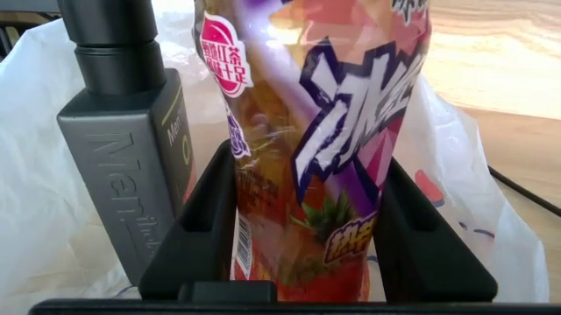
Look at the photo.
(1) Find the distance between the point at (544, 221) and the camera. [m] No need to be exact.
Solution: ~0.23 m
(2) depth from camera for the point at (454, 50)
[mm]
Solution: ~359 mm
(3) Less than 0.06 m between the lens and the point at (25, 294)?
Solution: no
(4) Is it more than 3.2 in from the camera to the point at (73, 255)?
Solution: yes
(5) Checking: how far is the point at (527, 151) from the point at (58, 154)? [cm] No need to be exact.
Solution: ~44 cm
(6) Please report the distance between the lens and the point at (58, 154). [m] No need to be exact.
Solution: ~0.16 m
